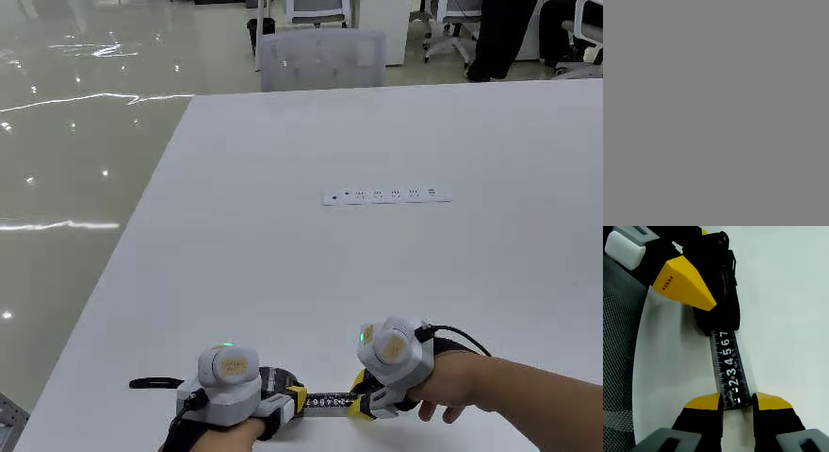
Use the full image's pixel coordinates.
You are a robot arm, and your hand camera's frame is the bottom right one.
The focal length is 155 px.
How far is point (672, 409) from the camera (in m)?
0.122
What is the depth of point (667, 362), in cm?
15.2
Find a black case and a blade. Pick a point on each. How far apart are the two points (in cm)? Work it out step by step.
Black case: at (723, 297), depth ≈ 13.5 cm
Blade: at (728, 361), depth ≈ 13.5 cm
Gap in the image plane ≈ 5.7 cm
Depth gap = 13.5 - 13.5 = 0.0 cm
Straight-line distance = √(gap in the image plane² + depth gap²) = √(5.7² + 0.0²) = 5.7 cm
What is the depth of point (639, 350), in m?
0.162
